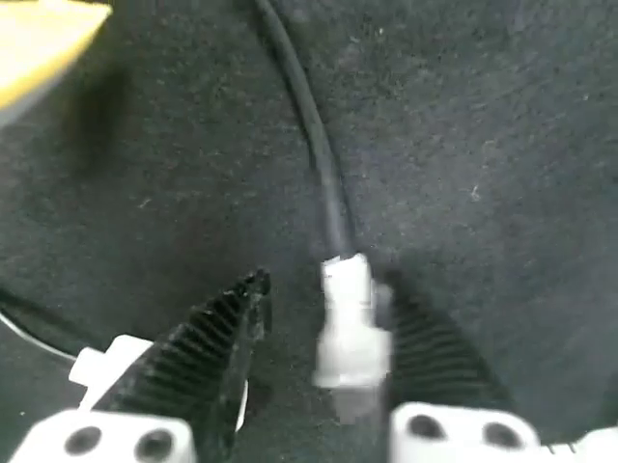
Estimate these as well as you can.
Query: When you look at this picture and think about how far things are from the camera, which would you say is nearer, the spot at pixel 155,31 or the spot at pixel 585,283?
Result: The spot at pixel 155,31
Query: When you look at this picture and think about how far things are from the camera, which would you say is nearer, the spot at pixel 528,116 or the spot at pixel 271,377?
Result: The spot at pixel 528,116
Query: When you look at this picture and think about how far things are from the camera, which would you say is nearer, the spot at pixel 198,76 or the spot at pixel 523,319?
Result: The spot at pixel 198,76
Query: How much distance separates the camera from the spot at pixel 245,171? Round it. Don't use digits.
Result: Thirteen centimetres
Query: how far apart the spot at pixel 271,377 and the spot at pixel 523,319
Round it. Don't use digits.
Result: Nine centimetres
